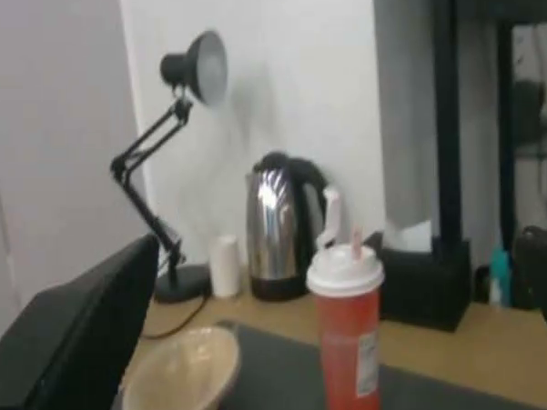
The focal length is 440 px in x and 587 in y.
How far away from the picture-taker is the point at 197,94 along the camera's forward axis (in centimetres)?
93.1

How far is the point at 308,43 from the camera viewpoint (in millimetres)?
990

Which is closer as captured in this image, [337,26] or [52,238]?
[337,26]

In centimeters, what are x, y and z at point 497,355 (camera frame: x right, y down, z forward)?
(36.1, 18.1, 68.7)

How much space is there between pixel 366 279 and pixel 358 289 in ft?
0.043

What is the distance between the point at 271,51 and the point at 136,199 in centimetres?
43.8

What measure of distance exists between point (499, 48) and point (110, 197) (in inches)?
50.40

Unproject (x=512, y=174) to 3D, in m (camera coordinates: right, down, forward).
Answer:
(0.789, -0.076, 1.399)

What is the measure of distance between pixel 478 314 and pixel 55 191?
1.194 meters

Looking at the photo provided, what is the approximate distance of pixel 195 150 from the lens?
131.1cm

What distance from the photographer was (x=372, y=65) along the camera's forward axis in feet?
2.944

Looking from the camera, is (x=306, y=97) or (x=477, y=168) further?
(x=477, y=168)

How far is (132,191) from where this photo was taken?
1.138 m

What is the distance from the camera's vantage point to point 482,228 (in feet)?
4.249

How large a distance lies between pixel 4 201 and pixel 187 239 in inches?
20.29

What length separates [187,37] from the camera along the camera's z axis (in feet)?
4.071

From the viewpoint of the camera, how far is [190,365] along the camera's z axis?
716 millimetres

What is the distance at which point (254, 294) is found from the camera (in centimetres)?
102.0

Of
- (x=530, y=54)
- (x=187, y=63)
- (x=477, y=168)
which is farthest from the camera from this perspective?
(x=530, y=54)

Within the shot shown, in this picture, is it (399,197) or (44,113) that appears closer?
(399,197)

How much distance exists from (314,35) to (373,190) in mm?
290

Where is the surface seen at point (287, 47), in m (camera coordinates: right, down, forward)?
(0.034, -0.275, 1.028)

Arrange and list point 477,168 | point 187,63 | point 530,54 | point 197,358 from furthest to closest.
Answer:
point 530,54 > point 477,168 > point 187,63 > point 197,358
